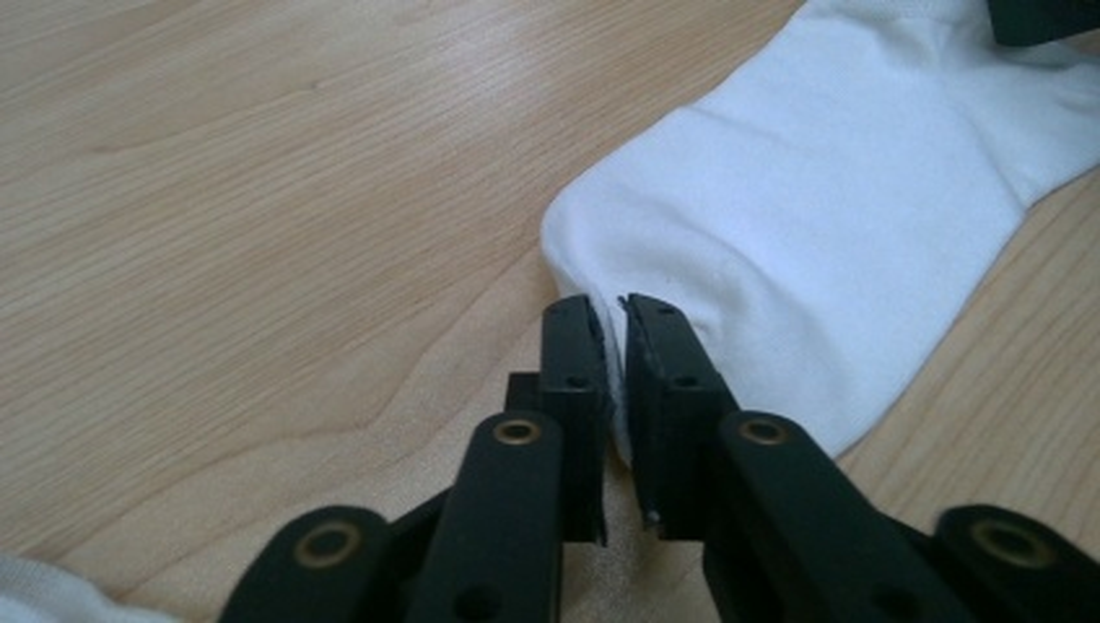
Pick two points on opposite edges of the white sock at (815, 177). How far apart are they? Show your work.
Real span ≈ 7.9 cm
Edges: (715, 92), (962, 302)
Span in the image = √((962 − 715)² + (302 − 92)²) = 324 px
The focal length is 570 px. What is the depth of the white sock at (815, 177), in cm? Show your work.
Depth = focal length × real span ÷ span in the image = 570 × 7.9 ÷ 324 = 13.9 cm
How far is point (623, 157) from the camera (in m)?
0.132
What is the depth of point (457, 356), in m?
0.117
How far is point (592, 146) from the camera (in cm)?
14.4
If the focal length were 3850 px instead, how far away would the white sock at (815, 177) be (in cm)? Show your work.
Depth = focal length × real span ÷ span in the image = 3850 × 7.9 ÷ 324 = 93.9 cm
